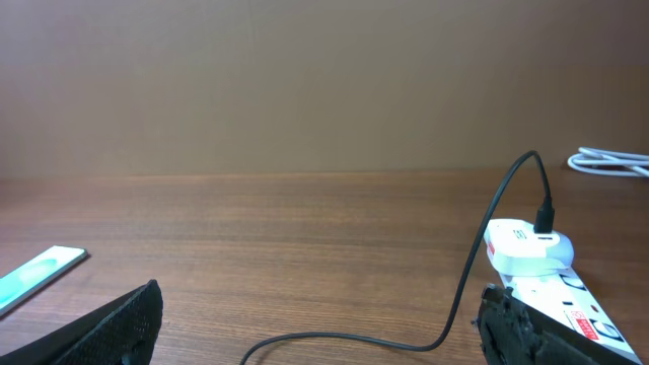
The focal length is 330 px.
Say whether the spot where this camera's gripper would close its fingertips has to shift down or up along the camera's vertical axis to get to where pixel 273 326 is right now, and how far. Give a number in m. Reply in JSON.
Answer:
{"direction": "down", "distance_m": 0.106}

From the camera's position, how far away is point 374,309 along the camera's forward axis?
325 mm

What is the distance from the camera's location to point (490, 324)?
8.9cm

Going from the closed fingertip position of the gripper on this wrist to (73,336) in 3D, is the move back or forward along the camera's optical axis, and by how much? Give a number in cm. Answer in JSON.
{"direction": "back", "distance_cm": 3.2}

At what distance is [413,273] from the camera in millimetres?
367

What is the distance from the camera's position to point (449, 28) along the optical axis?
1.645ft

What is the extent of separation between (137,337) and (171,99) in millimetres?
622

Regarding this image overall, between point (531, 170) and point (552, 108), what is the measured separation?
0.105m

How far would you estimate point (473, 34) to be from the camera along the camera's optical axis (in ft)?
1.641

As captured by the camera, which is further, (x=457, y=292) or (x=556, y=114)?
(x=556, y=114)

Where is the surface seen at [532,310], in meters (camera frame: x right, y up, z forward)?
(0.050, -0.030, 0.076)

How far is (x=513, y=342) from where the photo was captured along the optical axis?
0.078 m

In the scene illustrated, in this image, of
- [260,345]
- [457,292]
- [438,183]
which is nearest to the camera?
[260,345]

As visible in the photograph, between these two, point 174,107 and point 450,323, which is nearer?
point 450,323

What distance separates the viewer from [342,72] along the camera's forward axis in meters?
0.553

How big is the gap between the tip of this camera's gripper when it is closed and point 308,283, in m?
0.284

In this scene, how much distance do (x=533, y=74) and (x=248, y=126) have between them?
48.7cm

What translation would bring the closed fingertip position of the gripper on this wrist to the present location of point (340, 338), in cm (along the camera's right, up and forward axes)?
(1.7, -10.8, 20.5)

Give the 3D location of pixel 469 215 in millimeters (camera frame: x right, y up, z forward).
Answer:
(206, -47, 458)

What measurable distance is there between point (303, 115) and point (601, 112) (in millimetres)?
486

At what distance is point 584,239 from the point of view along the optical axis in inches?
15.25

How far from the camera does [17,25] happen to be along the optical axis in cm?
60.4

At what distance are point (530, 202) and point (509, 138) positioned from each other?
13.7 cm

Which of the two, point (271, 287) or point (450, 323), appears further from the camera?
point (271, 287)

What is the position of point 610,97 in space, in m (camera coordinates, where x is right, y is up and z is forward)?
(0.452, 0.131, 0.507)

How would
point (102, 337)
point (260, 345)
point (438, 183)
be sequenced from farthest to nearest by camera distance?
point (438, 183) → point (260, 345) → point (102, 337)

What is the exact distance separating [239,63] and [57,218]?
0.417 metres
